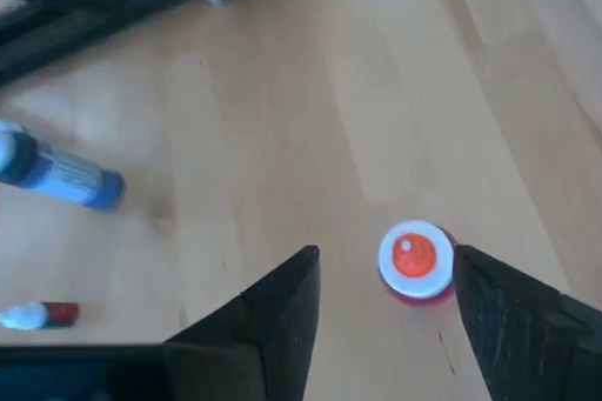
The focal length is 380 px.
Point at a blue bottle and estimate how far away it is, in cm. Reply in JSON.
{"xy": [55, 172], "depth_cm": 25.7}
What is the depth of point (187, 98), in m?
0.316
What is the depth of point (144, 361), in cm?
3.4
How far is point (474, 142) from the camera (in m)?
0.238
